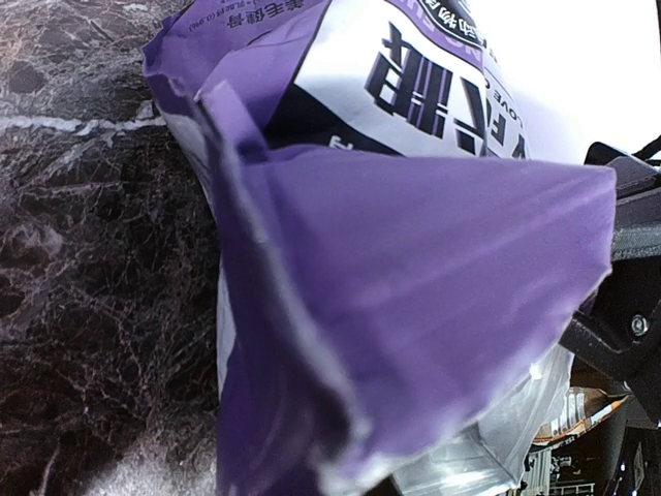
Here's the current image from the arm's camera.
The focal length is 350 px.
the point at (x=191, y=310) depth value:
14.4 cm
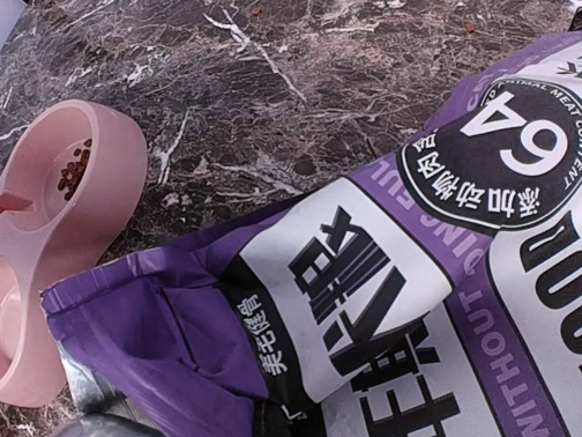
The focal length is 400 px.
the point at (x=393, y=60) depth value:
28.8 cm
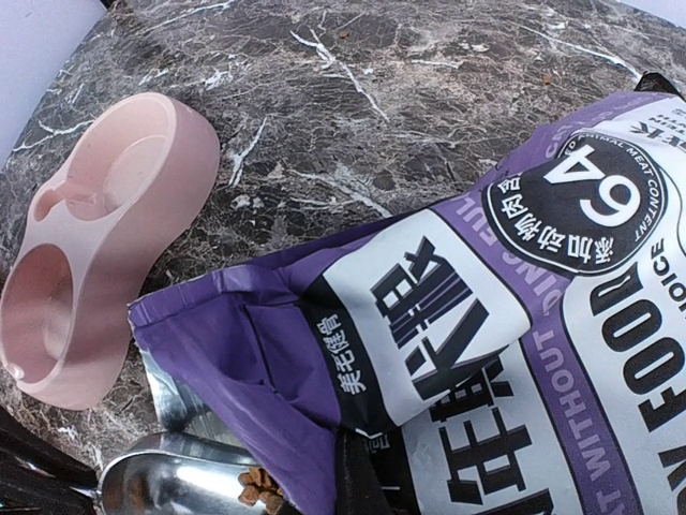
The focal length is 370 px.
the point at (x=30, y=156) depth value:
39.4 cm
